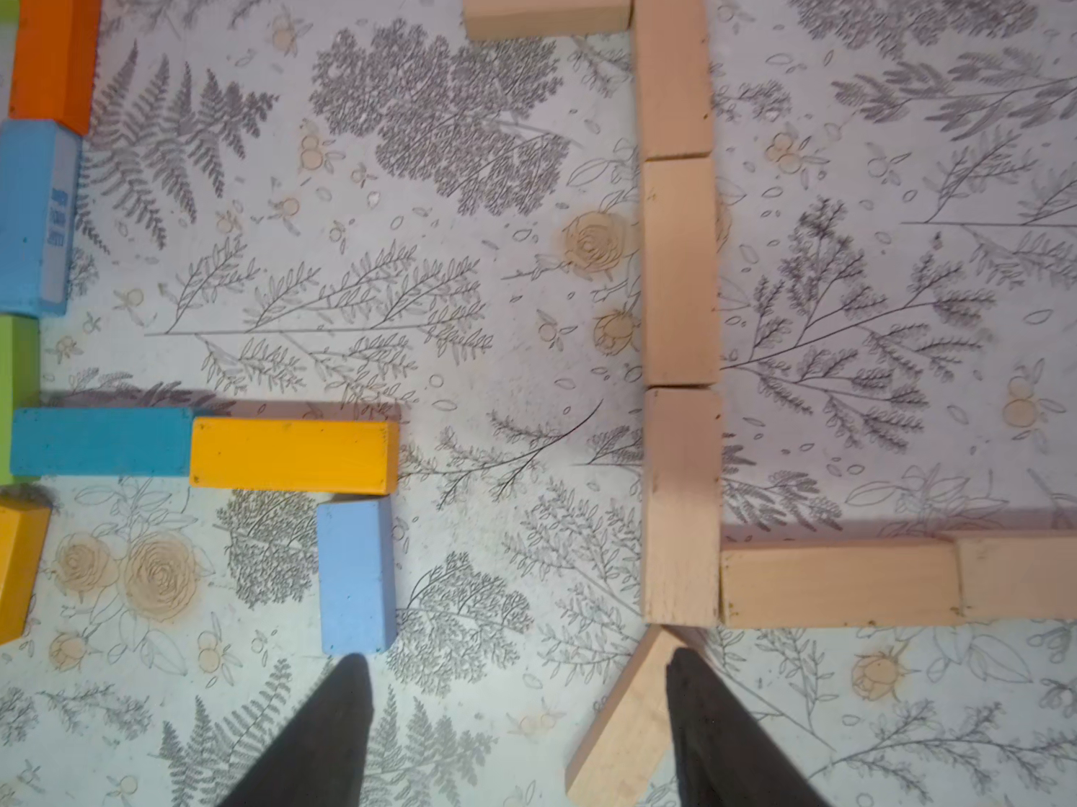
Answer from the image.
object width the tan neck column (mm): 31
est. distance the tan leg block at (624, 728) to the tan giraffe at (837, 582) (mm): 101
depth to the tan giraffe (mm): 192
